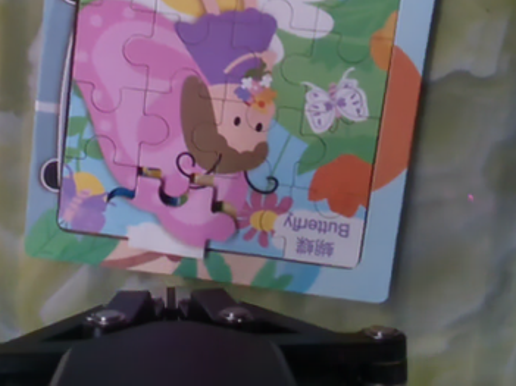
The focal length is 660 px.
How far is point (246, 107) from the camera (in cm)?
26.0
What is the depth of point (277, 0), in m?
0.254
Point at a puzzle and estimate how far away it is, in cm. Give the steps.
Pixel: (249, 27)
Edges: (64, 76), (415, 111)
Size in the image = sqrt((415 - 64)**2 + (111 - 76)**2) = 353 px
True size ~ 13.8 cm
Depth = focal length * true size / size in the image = 660 * 13.8 / 353 = 25.8 cm
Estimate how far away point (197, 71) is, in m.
0.260
